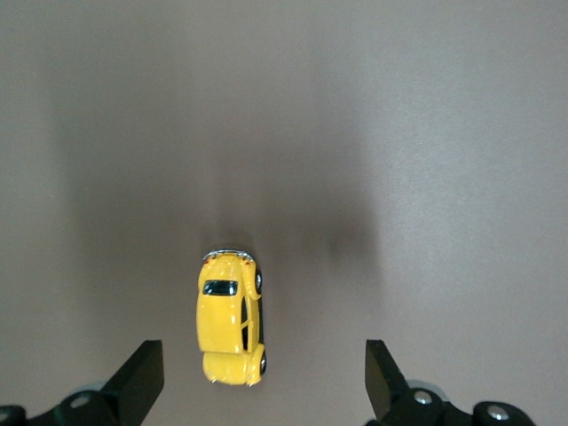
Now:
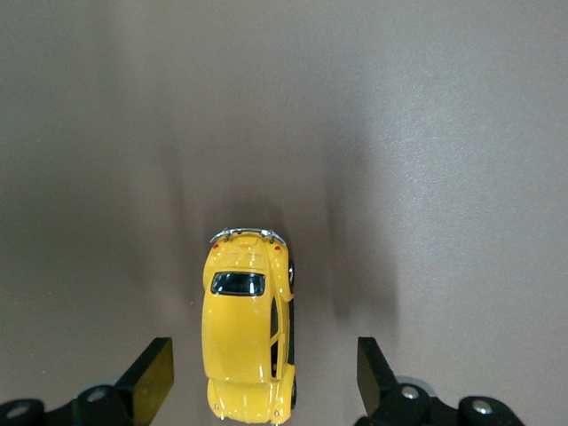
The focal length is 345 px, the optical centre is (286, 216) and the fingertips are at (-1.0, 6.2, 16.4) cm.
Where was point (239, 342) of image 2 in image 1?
[221, 327]
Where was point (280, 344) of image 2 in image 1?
[249, 328]
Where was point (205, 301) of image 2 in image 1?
[199, 299]
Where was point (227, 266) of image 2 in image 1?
[214, 276]
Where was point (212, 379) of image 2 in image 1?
[206, 353]
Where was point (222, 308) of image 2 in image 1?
[210, 304]
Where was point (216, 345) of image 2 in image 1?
[206, 330]
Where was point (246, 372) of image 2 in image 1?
[226, 347]
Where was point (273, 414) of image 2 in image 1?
[247, 377]
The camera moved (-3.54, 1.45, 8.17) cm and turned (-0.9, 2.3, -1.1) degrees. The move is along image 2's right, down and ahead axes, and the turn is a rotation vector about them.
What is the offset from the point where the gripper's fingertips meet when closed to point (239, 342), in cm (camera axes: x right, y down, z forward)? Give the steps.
Same point in image 1: (221, 327)
Lens distortion: small
Corrected for the turn = (221, 327) rotated by (0.9, -2.3, 1.1) degrees = (205, 321)
Shift in x = 205 − 239 = -34 px
Pixels from centre = 205 − 286 = -81 px
Depth = (focal length × move right − pixels from centre × move ahead) ÷ shift = (345 × (-3.54) − (-81) × 8.17) ÷ (-34) = (-1221.3 − (-661.77)) ÷ (-34) = -559.53 ÷ (-34) = 16.5 cm
Right of the camera = (x − centre x) × depth ÷ focal length = (239 − 286) × 16.5 ÷ 345 = -2.2 cm
Down from the camera = (y − centre y) × depth ÷ focal length = (342 − 216) × 16.5 ÷ 345 = 6.0 cm
Offset = (right, down, depth) − fingertips = (-2.2, 6.0, 16.5) − (-1.0, 6.2, 16.4) = (-1.2, -0.2, 0.1) cm
Would the fingertips close on that exact spot? yes
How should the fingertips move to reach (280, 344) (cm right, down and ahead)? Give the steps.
Same point in image 1: (249, 328)
Lens distortion: small
Corrected for the turn = (249, 328) rotated by (0.9, -2.3, 1.1) degrees = (233, 322)
Shift in x = 233 − 280 = -47 px
Pixels from centre = 233 − 286 = -53 px
Depth = (focal length × move right − pixels from centre × move ahead) ÷ shift = (345 × (-3.54) − (-53) × 8.17) ÷ (-47) = (-1221.3 − (-433.01)) ÷ (-47) = -788.29 ÷ (-47) = 16.8 cm
Right of the camera = (x − centre x) × depth ÷ focal length = (280 − 286) × 16.8 ÷ 345 = -0.3 cm
Down from the camera = (y − centre y) × depth ÷ focal length = (344 − 216) × 16.8 ÷ 345 = 6.2 cm
Offset = (right, down, depth) − fingertips = (-0.3, 6.2, 16.8) − (-1.0, 6.2, 16.4) = (0.7, 0.0, 0.4) cm
Would the fingertips close on that exact spot? yes
